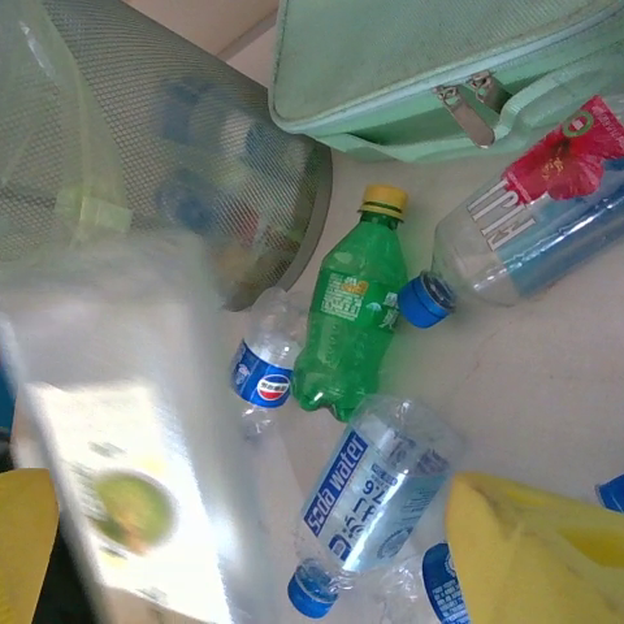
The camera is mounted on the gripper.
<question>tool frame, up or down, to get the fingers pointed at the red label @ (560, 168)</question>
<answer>up</answer>
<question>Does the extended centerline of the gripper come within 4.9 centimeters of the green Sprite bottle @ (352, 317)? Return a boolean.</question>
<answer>false</answer>
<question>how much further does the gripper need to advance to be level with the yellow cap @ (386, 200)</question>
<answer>26.9 centimeters</answer>
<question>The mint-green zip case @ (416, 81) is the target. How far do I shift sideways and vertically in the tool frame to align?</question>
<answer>right by 8.8 centimeters, up by 6.1 centimeters</answer>
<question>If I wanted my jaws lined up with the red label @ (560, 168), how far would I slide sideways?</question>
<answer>right by 14.5 centimeters</answer>
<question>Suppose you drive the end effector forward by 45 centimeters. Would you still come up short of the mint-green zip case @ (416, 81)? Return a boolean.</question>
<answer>false</answer>
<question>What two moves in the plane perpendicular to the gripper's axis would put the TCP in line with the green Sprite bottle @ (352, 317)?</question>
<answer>right by 6.7 centimeters, down by 8.0 centimeters</answer>
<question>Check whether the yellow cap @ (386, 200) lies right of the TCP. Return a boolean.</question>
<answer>true</answer>
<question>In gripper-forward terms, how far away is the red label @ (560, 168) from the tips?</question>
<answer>17.5 centimeters</answer>
